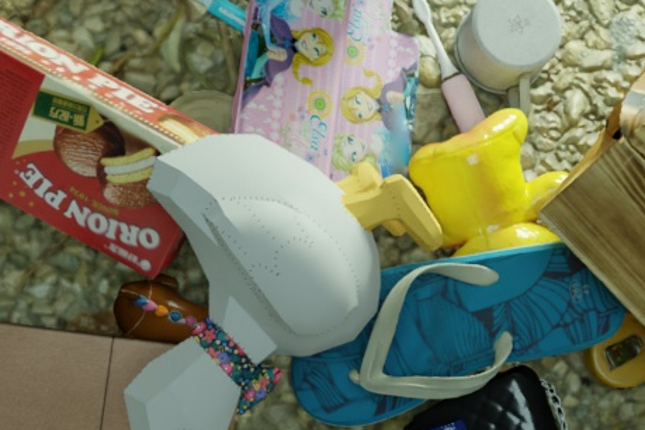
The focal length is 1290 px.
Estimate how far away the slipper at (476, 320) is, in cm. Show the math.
Opposite edges: (291, 386), (605, 286)
True size parallel to the image plane ≈ 26.0 cm
Size in the image = √((605 − 291)² + (386 − 286)²) = 330 px
Depth = focal length × true size ÷ size in the image = 1290 × 26.0 ÷ 330 = 101.6 cm
